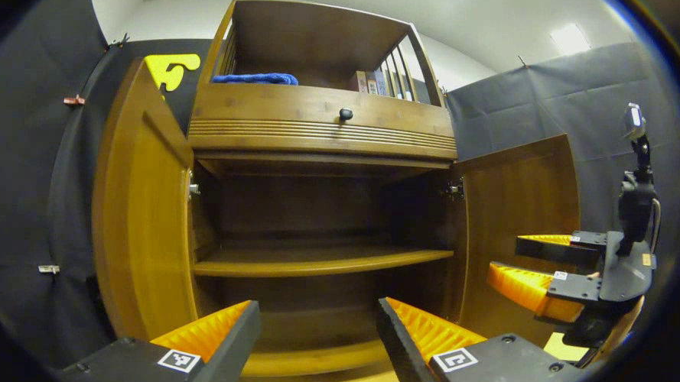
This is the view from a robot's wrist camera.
> How far from the camera would you say the point at column 405, row 101 is?
Looks like 500 mm.
> Looking at this photo, what's the depth of the point at column 229, row 201?
Estimated at 719 mm.
> Where along the depth axis is the point at column 499, row 98, counting from the camera?
It's roughly 1049 mm from the lens.
> Need depth of the point at column 221, row 179 from the camera.
689 mm.
> Depth reading at the point at column 213, row 328?
Close to 96 mm.
> Which is more close to camera, the point at column 446, row 56 or the point at column 237, row 216?
The point at column 237, row 216, by the look of it.
> How distant is the point at column 446, row 56 from the point at column 213, row 328?
Close to 2549 mm.
> What is the Euclidean distance between the point at column 499, row 98 and the point at column 221, row 179?
I'd say 1406 mm.
